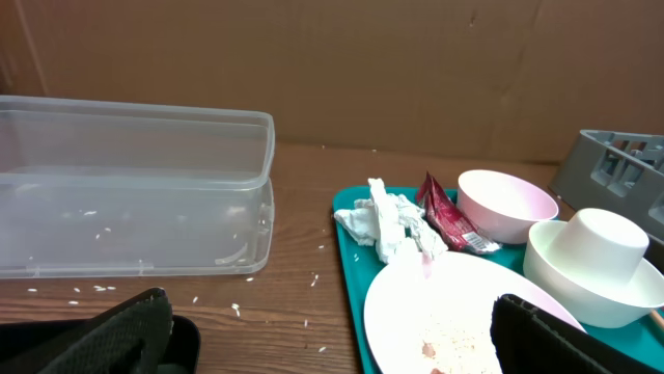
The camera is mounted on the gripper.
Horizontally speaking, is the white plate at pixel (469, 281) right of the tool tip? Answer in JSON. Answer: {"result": true}
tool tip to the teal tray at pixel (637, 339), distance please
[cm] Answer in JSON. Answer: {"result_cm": 36.7}
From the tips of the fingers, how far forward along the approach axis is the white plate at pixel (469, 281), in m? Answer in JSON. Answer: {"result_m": 0.181}
